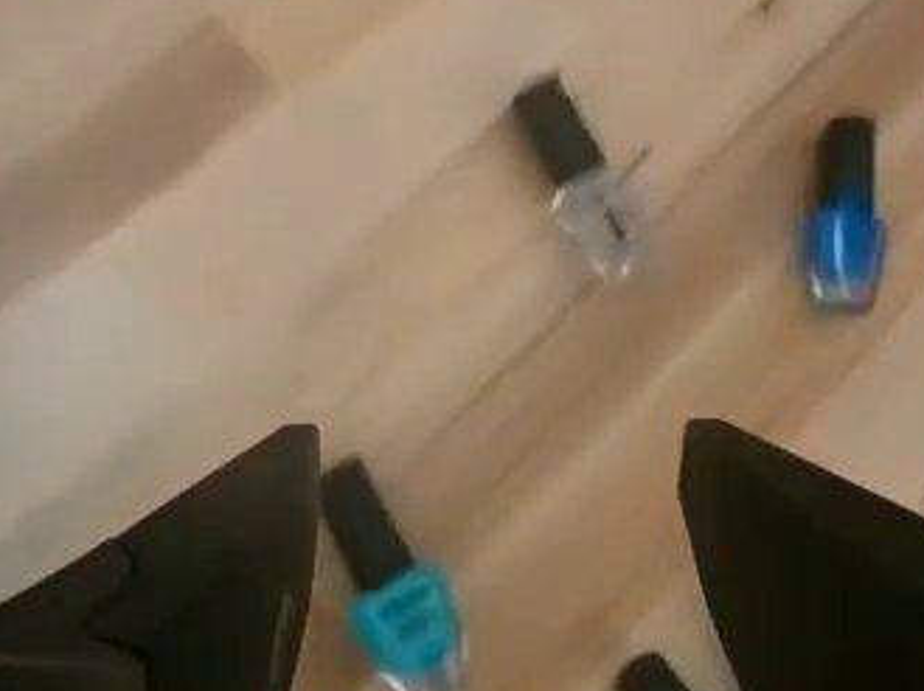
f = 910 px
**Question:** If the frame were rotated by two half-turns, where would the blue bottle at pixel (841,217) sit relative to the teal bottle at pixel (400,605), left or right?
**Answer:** Right

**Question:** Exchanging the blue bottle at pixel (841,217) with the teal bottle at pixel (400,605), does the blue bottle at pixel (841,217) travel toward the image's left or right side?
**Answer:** Left

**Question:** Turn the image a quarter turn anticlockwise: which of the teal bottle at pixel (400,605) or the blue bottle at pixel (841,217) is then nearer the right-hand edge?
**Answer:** The teal bottle

